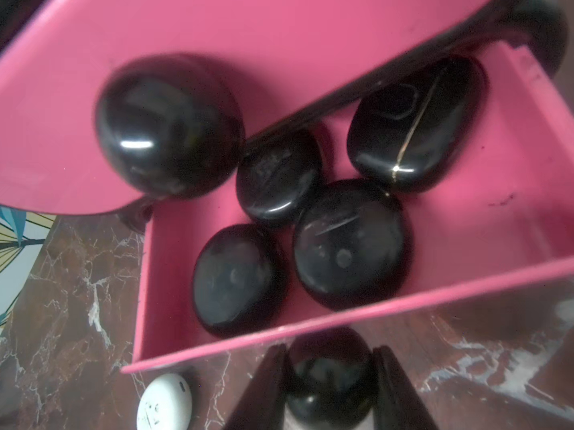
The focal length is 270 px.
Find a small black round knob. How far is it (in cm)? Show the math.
Pixel: (169, 124)
Endpoints: (112, 165), (226, 89)
Apparent span = √((226 - 112)² + (165 - 89)²) = 137 px
Real span ≈ 2.8 cm
Distance from the camera = focal length · real span / apparent span = 270 · 2.8 / 137 = 5.5 cm
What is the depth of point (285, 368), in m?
0.09
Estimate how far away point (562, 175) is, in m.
0.07
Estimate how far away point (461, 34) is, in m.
0.07
